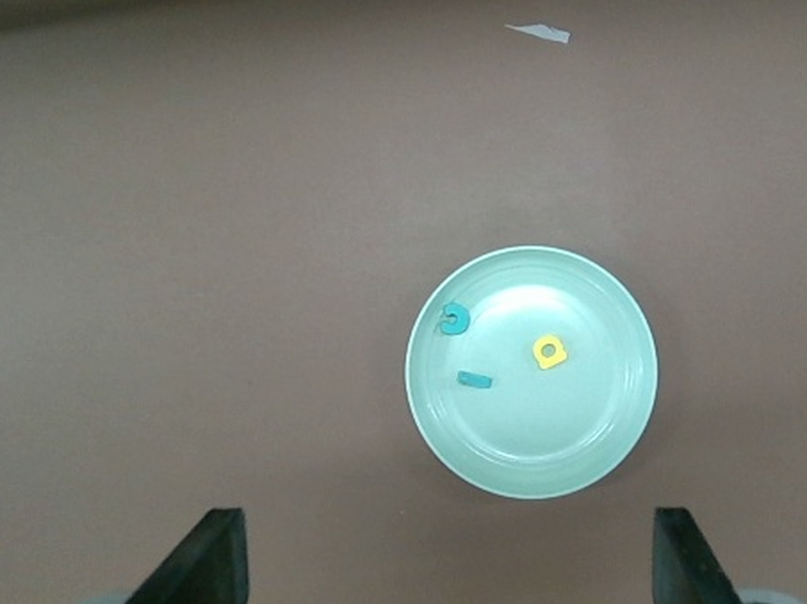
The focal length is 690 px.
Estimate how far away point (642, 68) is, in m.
0.581
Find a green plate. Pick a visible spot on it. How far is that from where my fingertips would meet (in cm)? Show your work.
Where the fingertips would meet: at (452, 523), depth ≈ 16.4 cm
Green plate: at (528, 433), depth ≈ 55.8 cm
Forward = object depth − fingertip depth = 55.8 − 16.4 = 39.4 cm
Right of the fingertips ≈ 3.7 cm
Down from the fingertips ≈ 7.6 cm
Distance = √(forward² + right² + down²) = √(39.4² + 3.7² + 7.6²) = 40.3 cm
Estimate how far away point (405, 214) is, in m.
0.581
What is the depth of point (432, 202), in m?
0.581
